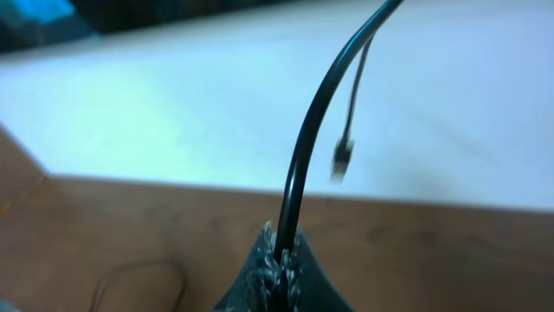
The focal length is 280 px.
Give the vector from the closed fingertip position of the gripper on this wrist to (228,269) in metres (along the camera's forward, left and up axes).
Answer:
(0.436, 0.086, -0.183)

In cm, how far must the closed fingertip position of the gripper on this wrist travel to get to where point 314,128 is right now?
4.8

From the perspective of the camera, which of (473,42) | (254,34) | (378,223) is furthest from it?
(378,223)

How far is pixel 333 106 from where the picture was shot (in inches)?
18.93

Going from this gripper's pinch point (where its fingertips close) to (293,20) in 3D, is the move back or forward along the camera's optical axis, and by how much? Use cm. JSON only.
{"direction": "forward", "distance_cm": 32.0}

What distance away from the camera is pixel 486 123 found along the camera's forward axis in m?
0.427

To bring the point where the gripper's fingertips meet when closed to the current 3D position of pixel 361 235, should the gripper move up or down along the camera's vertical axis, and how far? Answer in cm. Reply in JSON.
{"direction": "down", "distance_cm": 11.5}

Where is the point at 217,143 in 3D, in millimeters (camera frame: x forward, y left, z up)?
(618, 125, 25)

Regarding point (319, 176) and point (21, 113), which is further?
point (21, 113)

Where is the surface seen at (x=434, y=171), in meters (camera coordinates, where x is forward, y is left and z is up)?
(0.504, -0.288, -0.030)

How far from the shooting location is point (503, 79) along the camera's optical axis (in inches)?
15.10

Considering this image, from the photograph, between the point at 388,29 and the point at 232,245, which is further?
the point at 232,245

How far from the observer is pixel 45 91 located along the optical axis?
0.679 m

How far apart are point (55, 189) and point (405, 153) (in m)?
0.998

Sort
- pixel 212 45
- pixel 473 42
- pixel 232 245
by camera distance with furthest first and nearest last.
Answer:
pixel 232 245 → pixel 212 45 → pixel 473 42

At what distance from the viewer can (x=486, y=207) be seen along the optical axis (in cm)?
50.8

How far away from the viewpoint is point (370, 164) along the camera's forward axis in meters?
0.534

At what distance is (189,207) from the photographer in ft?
2.232

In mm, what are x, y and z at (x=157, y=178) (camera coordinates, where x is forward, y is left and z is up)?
(776, 322, -67)

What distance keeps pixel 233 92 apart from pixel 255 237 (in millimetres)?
293

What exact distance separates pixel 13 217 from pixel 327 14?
3.295ft

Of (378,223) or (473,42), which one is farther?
(378,223)

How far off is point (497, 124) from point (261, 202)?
1.490ft

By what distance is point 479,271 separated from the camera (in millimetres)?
432

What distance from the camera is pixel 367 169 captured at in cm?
54.4

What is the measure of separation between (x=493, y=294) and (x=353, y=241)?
211 mm

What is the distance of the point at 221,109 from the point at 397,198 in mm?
397
